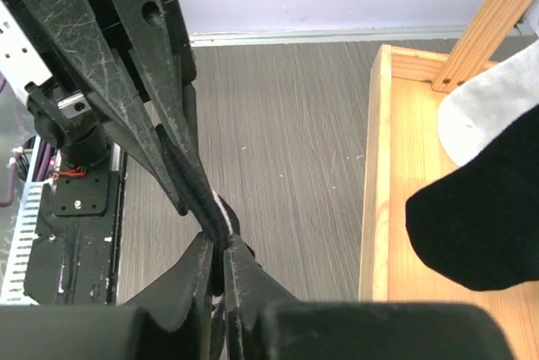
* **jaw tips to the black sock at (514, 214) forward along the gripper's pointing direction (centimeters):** 4.8
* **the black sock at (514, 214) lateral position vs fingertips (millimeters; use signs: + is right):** 166
